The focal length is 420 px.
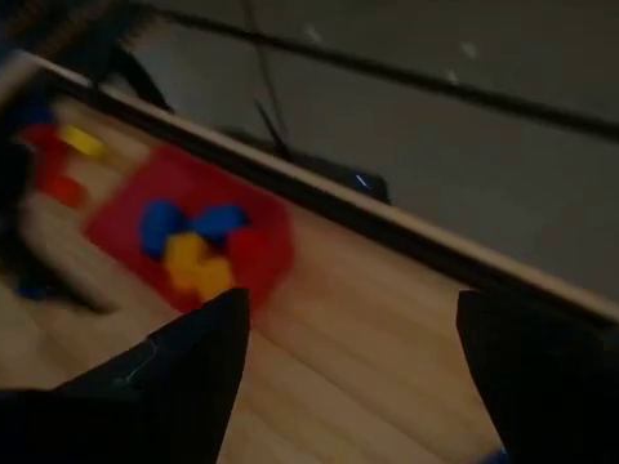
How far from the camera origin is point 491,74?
1.59 meters

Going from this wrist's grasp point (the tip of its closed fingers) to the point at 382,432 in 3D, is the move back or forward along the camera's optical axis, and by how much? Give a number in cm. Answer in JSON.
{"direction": "forward", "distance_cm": 20.8}

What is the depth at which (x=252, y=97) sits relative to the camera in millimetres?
1833

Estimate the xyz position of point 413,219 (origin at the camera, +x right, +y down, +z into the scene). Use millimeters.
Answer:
(95, -11, 382)

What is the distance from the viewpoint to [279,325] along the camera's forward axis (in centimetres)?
38.0

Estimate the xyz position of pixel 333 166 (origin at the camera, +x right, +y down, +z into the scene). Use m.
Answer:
(0.026, -0.071, 0.458)

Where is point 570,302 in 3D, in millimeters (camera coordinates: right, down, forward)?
(201, 54, 316)

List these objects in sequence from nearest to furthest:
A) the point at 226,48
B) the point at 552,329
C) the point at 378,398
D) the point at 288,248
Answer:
the point at 552,329
the point at 378,398
the point at 288,248
the point at 226,48

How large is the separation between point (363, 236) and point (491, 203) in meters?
1.06

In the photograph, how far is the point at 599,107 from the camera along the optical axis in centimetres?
140.2

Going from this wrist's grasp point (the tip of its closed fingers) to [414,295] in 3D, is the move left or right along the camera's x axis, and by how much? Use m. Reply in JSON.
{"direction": "right", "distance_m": 0.079}

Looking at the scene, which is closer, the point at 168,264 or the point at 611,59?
the point at 168,264

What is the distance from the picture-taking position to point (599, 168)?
4.244 ft

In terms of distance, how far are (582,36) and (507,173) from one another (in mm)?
719

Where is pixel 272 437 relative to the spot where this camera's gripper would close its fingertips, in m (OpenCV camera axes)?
(-0.042, 0.146, 0.225)

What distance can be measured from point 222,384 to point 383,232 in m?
0.31

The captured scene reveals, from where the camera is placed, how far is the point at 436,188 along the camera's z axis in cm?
139.5

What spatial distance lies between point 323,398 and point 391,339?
0.244ft

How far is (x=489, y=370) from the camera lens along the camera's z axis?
89 mm

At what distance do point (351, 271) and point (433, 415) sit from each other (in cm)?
14.0

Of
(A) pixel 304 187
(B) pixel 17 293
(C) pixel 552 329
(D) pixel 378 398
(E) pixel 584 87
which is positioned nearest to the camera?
(C) pixel 552 329

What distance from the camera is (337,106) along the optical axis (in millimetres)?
1688

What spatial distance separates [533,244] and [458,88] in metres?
0.70

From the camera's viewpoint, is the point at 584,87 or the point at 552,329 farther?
the point at 584,87

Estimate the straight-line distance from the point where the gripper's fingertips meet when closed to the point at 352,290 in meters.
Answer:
0.28

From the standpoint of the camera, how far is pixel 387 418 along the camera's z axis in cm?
32.1

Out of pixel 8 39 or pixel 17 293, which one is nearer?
pixel 17 293
